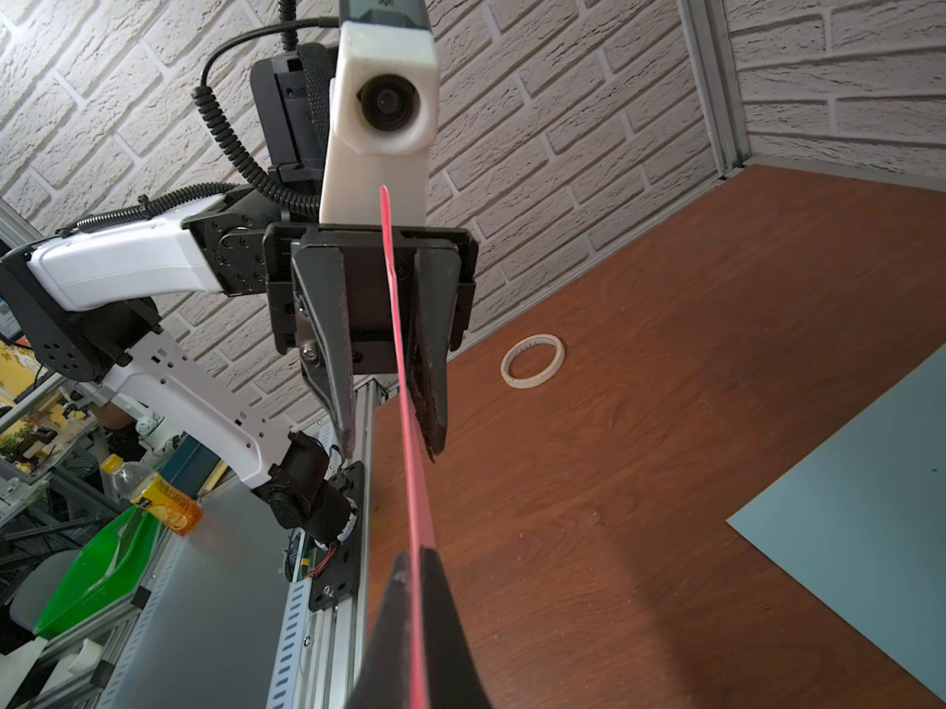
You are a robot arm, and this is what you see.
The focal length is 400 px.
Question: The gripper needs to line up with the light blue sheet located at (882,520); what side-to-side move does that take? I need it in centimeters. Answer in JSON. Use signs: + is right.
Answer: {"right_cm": 29.6}

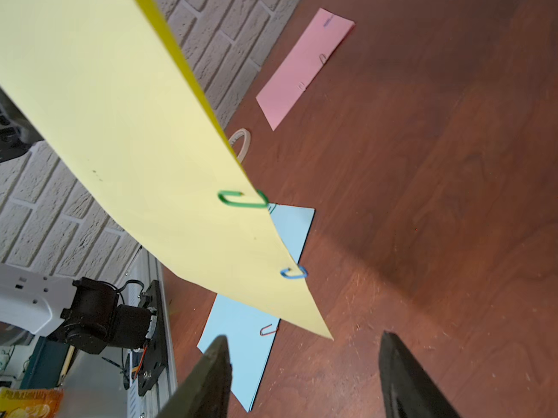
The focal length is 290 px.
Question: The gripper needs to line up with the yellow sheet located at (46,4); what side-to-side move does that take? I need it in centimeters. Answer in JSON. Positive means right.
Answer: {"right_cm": -5.7}

